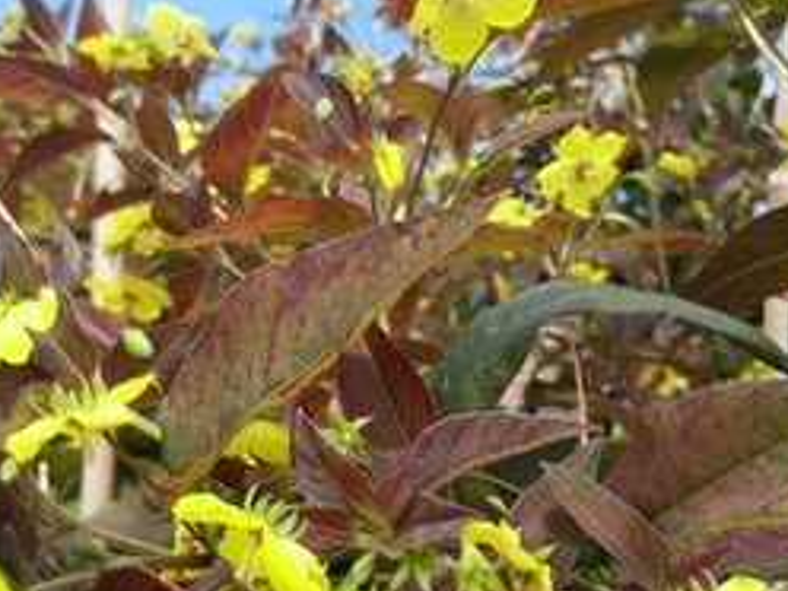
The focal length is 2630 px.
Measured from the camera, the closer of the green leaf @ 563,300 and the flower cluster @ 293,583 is the flower cluster.
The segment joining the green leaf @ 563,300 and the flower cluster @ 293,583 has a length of 0.21 m.
